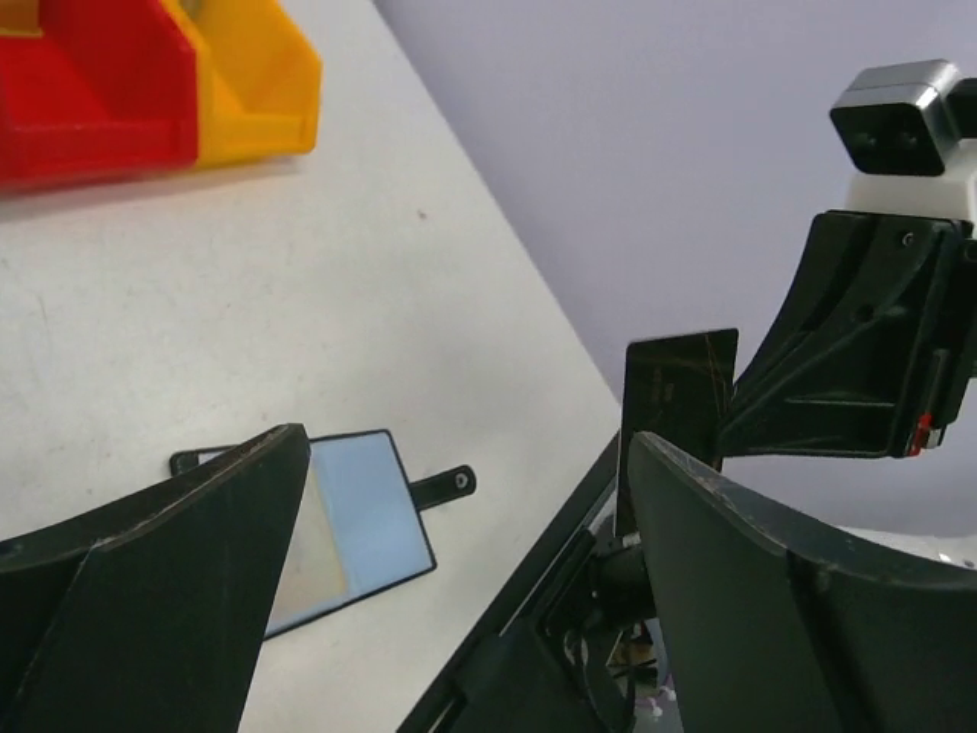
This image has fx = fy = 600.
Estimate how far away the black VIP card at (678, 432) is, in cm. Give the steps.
Physical span: about 3.8 cm
Endpoints: (622, 428), (715, 435)
Apparent span = sqrt((715 - 622)^2 + (435 - 428)^2) = 93 px
Distance = focal length * physical span / apparent span = 600 * 3.8 / 93 = 24.5 cm
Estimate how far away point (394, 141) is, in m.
0.64
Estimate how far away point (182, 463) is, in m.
0.31
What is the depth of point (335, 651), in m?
0.33
